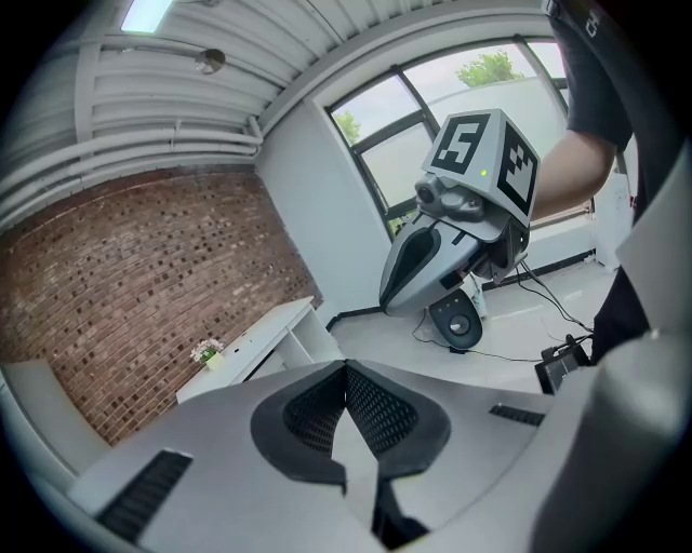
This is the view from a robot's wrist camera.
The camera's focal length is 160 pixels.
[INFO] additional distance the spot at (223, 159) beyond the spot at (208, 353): 22.4 inches
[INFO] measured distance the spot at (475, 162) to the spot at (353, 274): 77.3 inches
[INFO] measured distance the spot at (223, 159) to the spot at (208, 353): 81.4 inches
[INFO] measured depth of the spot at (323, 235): 77.6 inches
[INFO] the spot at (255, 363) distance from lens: 32.4 inches
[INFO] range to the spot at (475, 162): 3.1 inches
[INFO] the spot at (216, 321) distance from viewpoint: 46.7 inches
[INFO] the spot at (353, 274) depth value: 80.4 inches
